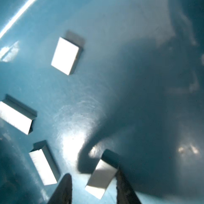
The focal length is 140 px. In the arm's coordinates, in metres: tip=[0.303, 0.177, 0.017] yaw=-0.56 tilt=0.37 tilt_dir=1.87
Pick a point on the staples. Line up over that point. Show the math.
Staples: at (100, 179)
Going straight down, the gripper lands at: (93, 180)
Gap right in the image ≈ 0.006 m
Gap up in the image ≈ 0.002 m
Image right, in the arm's axes = (cos(yaw), sin(yaw)) = (cos(-0.56), sin(-0.56)) = (0.847, -0.531)
Image up, in the arm's axes = (-sin(yaw), cos(yaw)) = (0.531, 0.847)
Move = gap right * image right + gap up * image up = 0.006 * (0.847, -0.531) + 0.002 * (0.531, 0.847) = (0.006, -0.001) m
New position = tip + move = (0.303, 0.177) + (0.006, -0.001) = (0.309, 0.176) m
Distance to move = sqrt(0.006^2 + (-0.001)^2) = 0.006 m
Lined up before moving (within 0.02 m)? 0.006 < 0.02, so yes
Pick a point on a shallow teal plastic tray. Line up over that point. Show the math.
Shallow teal plastic tray: at (118, 100)
Going straight down, the gripper lands at: (93, 180)
Gap right in the image ≈ 0.015 m
Gap up in the image ≈ 0.053 m
Image right, in the arm's axes = (cos(yaw), sin(yaw)) = (cos(-0.56), sin(-0.56)) = (0.847, -0.531)
Image up, in the arm's axes = (-sin(yaw), cos(yaw)) = (0.531, 0.847)
Move = gap right * image right + gap up * image up = 0.015 * (0.847, -0.531) + 0.053 * (0.531, 0.847) = (0.041, 0.037) m
New position = tip + move = (0.303, 0.177) + (0.041, 0.037) = (0.344, 0.214) m
Distance to move = sqrt(0.041^2 + 0.037^2) = 0.055 m
Lined up before moving (within 0.02 m)? 0.055 >= 0.02, so no
